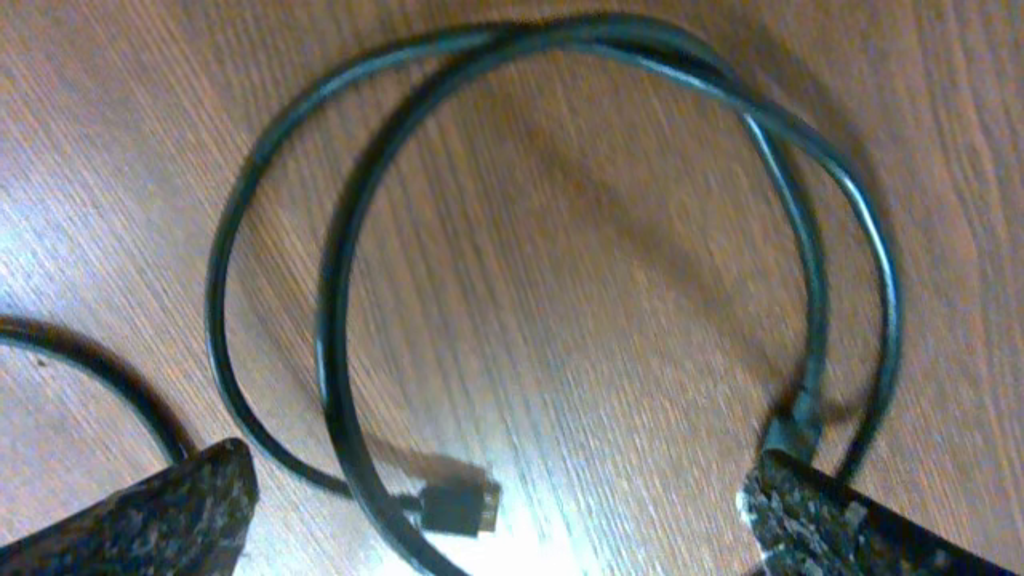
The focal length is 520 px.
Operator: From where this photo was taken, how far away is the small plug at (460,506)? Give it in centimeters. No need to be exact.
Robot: 19 centimeters
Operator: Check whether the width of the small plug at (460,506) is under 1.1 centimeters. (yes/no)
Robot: no
